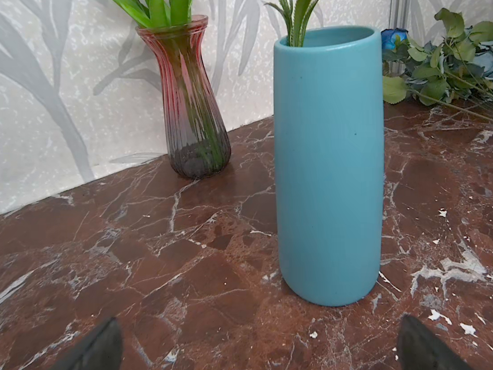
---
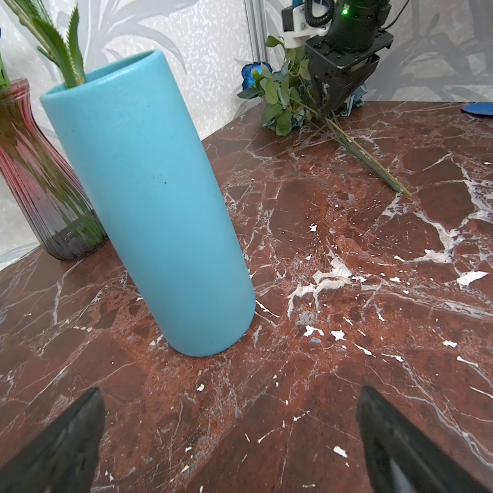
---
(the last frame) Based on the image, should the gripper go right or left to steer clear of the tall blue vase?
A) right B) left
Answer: A
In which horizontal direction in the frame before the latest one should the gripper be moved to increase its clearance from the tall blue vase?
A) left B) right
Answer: A
